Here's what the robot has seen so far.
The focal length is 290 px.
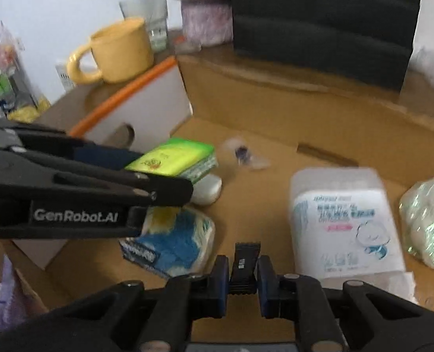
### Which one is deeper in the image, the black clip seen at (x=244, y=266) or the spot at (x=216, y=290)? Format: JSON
{"result": "black clip seen at (x=244, y=266)"}

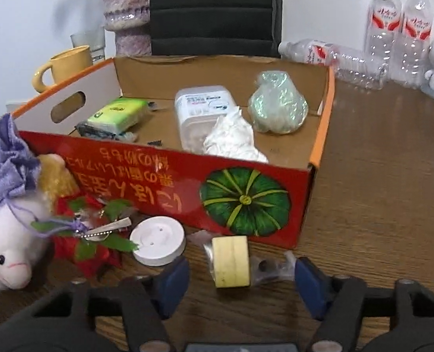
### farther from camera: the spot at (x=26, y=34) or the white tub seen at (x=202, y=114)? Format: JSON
{"result": "spot at (x=26, y=34)"}

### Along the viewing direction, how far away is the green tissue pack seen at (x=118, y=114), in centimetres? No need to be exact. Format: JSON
{"result_cm": 32}

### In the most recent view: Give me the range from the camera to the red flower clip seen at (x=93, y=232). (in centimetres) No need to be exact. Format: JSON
{"result_cm": 18}

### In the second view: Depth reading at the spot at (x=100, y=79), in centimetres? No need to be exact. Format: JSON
{"result_cm": 41}

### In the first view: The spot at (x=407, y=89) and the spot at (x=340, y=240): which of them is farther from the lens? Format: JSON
{"result": "spot at (x=407, y=89)"}

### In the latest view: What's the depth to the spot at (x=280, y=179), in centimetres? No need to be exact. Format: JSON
{"result_cm": 16}

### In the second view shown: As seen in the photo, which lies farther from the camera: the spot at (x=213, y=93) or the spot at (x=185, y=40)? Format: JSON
{"result": "spot at (x=185, y=40)"}

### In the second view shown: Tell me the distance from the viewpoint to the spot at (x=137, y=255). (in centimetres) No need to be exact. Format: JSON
{"result_cm": 19}

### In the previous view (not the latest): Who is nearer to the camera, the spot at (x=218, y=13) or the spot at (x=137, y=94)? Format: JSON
{"result": "spot at (x=137, y=94)"}

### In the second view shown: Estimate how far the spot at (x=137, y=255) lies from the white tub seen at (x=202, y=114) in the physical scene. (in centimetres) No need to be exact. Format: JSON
{"result_cm": 15}

